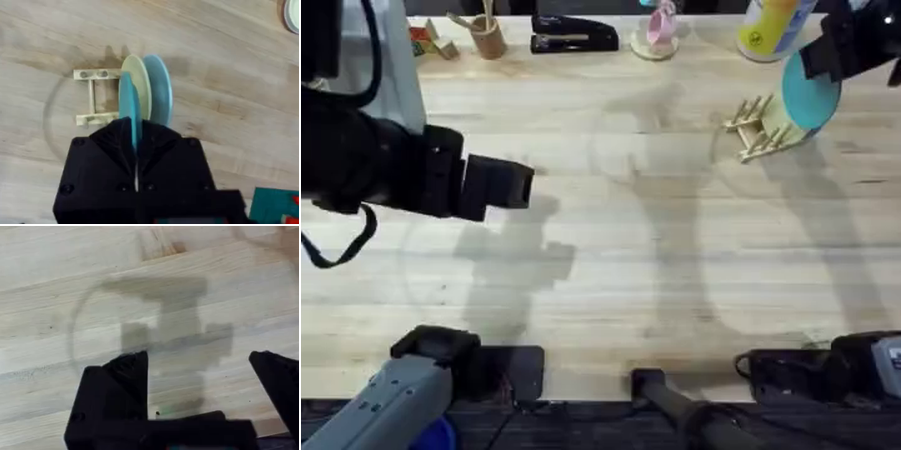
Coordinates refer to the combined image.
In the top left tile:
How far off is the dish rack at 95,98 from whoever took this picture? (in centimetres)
35.0
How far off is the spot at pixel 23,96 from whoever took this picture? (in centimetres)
32.2
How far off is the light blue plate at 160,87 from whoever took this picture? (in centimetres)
27.1
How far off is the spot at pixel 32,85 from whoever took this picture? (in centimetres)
32.3
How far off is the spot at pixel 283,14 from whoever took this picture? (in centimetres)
42.9
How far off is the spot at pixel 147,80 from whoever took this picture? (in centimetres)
25.5
